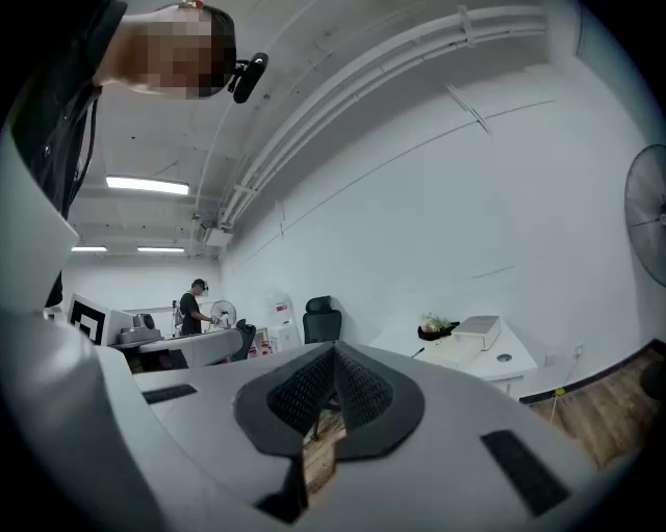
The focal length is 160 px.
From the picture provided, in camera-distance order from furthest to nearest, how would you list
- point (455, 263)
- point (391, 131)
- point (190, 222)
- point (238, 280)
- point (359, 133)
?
point (238, 280)
point (190, 222)
point (359, 133)
point (391, 131)
point (455, 263)

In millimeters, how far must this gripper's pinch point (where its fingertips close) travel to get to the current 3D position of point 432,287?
1158

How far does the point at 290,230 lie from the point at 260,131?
60.31 inches

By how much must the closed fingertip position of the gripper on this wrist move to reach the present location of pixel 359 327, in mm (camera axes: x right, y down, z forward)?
(235, 543, 1299)

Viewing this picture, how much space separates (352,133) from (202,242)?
4.174 metres

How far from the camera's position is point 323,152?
1.719 m

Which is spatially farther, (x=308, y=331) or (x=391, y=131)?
(x=308, y=331)

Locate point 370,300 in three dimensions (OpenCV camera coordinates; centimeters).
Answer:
(31.3, 31.7, 133.3)

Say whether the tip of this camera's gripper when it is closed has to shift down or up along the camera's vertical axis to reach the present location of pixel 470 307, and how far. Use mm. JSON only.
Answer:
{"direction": "down", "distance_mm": 233}

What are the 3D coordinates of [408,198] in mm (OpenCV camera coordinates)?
(579, -522, 1121)

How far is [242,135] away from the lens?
182.2 centimetres

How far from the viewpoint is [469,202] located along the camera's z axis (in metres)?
0.838

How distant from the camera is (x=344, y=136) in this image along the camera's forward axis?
1506mm

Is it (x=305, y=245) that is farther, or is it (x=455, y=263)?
(x=305, y=245)

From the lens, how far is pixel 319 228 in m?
1.736

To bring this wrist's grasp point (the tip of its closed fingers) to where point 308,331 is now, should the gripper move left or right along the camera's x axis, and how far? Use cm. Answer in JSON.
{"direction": "left", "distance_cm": 28.7}

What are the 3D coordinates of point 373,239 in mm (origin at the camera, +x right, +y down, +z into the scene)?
(327, -219, 1323)

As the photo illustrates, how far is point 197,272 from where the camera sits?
4.359m

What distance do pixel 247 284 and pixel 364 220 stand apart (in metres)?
2.968

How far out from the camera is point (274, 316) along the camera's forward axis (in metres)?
1.974

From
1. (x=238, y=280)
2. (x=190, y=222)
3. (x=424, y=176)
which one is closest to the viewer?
(x=424, y=176)

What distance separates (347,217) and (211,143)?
2.083 m

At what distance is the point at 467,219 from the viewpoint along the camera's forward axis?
33.78 inches

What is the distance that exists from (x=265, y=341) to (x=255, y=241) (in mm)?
1861

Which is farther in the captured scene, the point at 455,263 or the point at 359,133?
the point at 359,133

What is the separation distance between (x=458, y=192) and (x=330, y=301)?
148.9cm

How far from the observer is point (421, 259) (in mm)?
1070
